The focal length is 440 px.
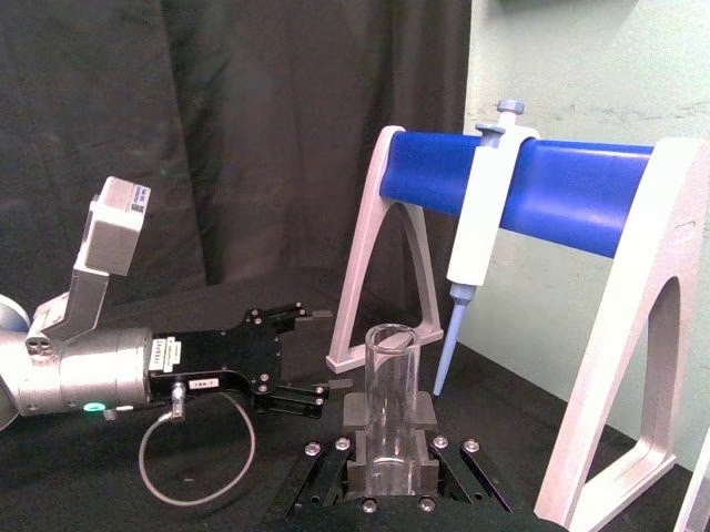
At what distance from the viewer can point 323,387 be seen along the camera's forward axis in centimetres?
34.1

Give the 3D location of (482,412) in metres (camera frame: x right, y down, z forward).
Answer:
(0.132, 0.151, 0.449)

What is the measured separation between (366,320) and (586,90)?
1.615ft

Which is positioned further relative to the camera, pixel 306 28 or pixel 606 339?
pixel 306 28

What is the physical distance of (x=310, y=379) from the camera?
1.665 feet

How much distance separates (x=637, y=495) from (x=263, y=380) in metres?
0.312

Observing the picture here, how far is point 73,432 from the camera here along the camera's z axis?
0.420 metres

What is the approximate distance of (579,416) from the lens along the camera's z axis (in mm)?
275

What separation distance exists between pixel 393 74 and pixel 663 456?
2.239 ft

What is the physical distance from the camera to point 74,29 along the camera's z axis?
1.814 ft

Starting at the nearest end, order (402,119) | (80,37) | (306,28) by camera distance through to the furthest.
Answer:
(80,37), (306,28), (402,119)

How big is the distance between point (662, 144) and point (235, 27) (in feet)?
2.041

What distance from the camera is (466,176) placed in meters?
0.369

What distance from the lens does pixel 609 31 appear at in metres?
0.632

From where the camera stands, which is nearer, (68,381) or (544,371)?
(68,381)

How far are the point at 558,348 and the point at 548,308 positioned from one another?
77 mm

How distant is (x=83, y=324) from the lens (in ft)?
0.907

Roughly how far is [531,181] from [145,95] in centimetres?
55.6

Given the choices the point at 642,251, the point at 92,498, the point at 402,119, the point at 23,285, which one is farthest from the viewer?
the point at 402,119

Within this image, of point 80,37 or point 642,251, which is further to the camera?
point 80,37

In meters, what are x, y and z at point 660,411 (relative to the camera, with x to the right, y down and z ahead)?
(0.243, 0.115, 0.343)

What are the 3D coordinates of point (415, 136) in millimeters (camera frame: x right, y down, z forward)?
(60, -128, 430)

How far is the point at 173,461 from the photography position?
38.5cm
